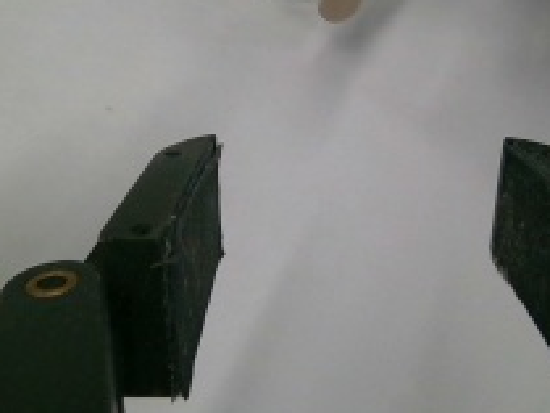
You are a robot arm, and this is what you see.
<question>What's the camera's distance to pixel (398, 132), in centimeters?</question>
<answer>24.5 centimeters</answer>
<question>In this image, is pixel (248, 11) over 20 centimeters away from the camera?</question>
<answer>yes</answer>
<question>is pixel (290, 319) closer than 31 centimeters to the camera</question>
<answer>yes</answer>
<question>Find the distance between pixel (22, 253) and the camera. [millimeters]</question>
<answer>191 millimeters</answer>
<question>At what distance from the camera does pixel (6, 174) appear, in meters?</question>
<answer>0.201 meters</answer>
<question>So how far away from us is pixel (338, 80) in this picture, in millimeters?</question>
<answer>250 millimeters</answer>
